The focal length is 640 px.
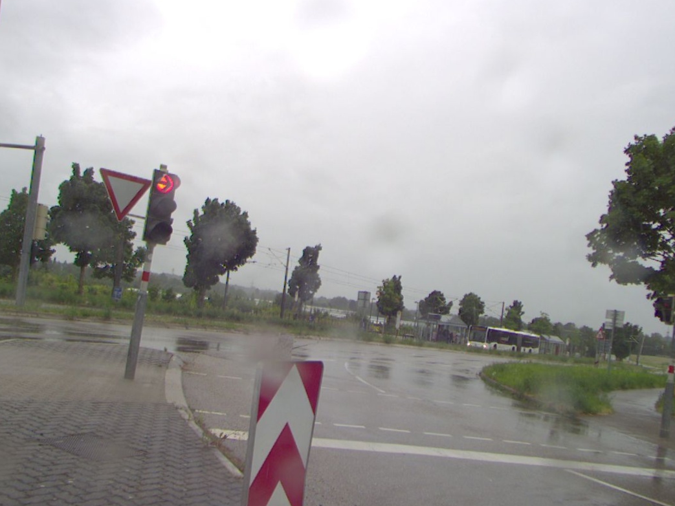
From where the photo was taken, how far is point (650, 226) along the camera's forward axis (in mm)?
19350

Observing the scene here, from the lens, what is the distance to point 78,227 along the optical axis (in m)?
42.2

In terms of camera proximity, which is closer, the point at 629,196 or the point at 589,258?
the point at 629,196

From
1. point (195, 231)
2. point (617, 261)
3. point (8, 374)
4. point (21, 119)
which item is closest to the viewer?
point (8, 374)

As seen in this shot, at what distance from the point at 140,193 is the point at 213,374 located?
422 cm

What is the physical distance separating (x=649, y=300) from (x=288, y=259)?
39.7 m

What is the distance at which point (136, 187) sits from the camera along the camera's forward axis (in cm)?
1014

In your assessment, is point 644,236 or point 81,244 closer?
point 644,236

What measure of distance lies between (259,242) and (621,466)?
4341 centimetres

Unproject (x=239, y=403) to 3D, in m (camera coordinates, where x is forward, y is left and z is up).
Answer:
(9.63, 1.51, -2.23)

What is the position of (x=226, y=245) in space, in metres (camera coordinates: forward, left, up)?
(49.19, 8.63, 0.48)

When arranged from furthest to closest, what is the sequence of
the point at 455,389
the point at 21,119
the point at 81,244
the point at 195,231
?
1. the point at 195,231
2. the point at 81,244
3. the point at 455,389
4. the point at 21,119

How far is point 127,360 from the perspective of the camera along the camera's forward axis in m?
12.1

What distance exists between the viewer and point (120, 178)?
10.0m

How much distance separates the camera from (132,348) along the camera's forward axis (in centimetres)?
1395

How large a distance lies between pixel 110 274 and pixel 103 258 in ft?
5.39

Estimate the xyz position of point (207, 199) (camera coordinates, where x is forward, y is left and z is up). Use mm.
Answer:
(51611, 10502, 4085)

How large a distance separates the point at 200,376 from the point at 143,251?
52.1 meters

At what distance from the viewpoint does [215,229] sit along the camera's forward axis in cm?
4974

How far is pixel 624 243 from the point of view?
2080cm

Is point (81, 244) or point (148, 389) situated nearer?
point (148, 389)

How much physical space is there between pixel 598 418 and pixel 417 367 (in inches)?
359

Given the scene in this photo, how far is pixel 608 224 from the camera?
22067mm
